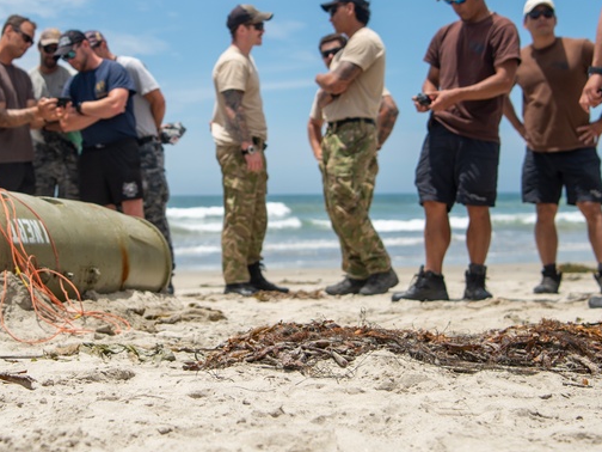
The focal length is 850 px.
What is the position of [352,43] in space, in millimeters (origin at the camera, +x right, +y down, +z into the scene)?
(356, -1264, 5892)

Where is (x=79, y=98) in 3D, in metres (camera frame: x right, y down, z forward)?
(-1.58, -0.91, 5.88)

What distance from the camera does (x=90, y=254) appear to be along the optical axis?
435 centimetres

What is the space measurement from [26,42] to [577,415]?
468cm

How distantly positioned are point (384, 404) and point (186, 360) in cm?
93

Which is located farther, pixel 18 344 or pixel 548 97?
pixel 548 97

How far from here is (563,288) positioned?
7.18 metres

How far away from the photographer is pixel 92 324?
148 inches

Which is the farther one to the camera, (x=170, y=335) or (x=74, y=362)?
(x=170, y=335)

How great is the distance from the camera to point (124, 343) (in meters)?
3.39

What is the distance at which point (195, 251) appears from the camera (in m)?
17.9

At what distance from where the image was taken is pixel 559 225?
2335 cm

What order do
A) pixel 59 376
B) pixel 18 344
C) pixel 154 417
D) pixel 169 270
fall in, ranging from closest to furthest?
pixel 154 417
pixel 59 376
pixel 18 344
pixel 169 270

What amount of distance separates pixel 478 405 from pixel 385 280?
355 cm

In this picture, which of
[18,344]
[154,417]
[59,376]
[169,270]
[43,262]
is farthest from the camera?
[169,270]

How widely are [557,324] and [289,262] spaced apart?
1205cm

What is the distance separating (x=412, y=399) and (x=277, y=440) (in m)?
0.62

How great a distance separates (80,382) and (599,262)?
175 inches

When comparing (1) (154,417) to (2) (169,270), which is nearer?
(1) (154,417)

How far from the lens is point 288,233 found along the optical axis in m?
23.9

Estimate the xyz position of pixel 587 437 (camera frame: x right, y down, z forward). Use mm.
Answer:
(711, 526, 2253)

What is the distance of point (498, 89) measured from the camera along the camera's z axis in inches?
211

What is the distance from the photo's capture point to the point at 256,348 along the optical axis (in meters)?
3.13
